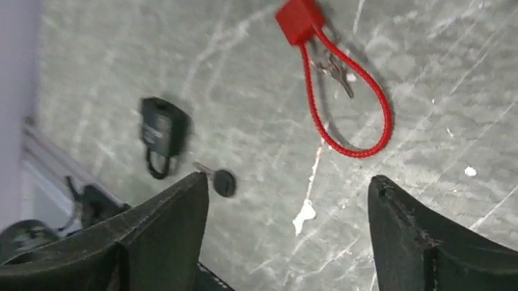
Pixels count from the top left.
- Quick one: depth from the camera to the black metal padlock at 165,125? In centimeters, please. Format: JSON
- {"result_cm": 43.0}
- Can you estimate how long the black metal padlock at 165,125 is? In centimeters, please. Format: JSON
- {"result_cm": 9.0}
